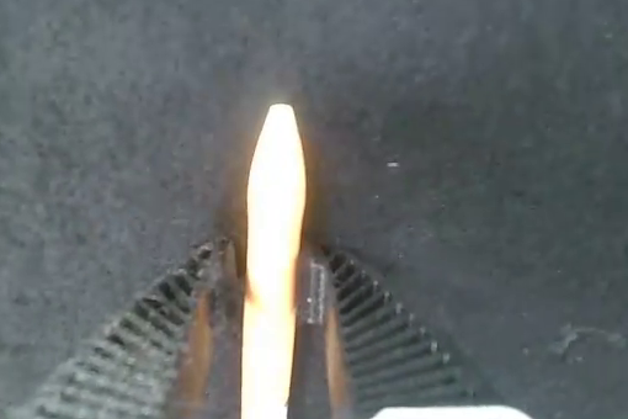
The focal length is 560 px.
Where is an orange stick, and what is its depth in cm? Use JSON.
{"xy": [273, 190], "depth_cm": 10.9}
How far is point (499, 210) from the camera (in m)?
0.114
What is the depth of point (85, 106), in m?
0.105
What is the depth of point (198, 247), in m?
0.118
